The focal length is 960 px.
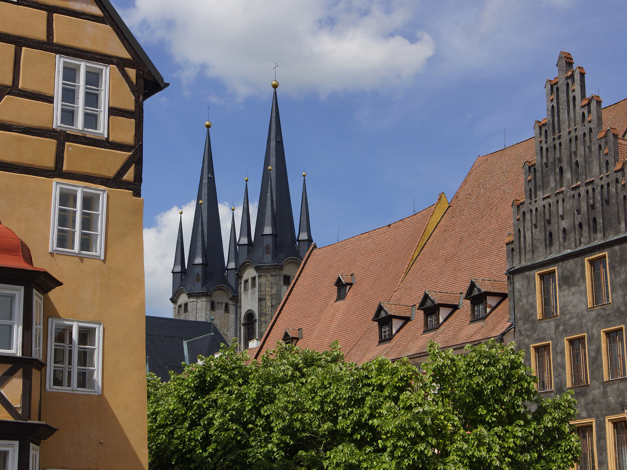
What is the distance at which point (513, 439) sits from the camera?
63.3 ft

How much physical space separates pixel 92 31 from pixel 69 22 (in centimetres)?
45

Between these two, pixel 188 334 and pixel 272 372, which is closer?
pixel 272 372

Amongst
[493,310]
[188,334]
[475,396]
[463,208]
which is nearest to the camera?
[475,396]

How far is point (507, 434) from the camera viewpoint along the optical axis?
63.9 feet

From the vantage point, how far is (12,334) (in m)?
14.7

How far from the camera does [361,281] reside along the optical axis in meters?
38.3

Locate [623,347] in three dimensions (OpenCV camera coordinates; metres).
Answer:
(7.45, 2.70, 23.08)

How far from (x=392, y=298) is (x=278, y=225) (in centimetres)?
4291

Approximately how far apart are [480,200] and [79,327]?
20026 mm

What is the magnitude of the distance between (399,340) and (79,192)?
55.7 ft

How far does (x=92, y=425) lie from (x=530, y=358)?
13.6 metres

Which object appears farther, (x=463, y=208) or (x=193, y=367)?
(x=463, y=208)

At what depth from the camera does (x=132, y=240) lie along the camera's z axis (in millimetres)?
17313

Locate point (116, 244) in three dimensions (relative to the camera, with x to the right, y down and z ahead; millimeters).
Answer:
(-3540, 176, 17091)

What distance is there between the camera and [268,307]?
7539cm

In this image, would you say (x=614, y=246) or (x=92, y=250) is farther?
(x=614, y=246)

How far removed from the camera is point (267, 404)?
76.8 ft

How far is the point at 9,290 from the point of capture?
1482 centimetres

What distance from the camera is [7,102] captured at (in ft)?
54.1

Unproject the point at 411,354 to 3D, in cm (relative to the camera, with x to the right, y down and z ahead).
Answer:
(307, 375, 3008)

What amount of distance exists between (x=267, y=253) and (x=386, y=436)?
185ft

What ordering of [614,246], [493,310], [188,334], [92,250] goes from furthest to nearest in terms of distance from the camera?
1. [188,334]
2. [493,310]
3. [614,246]
4. [92,250]
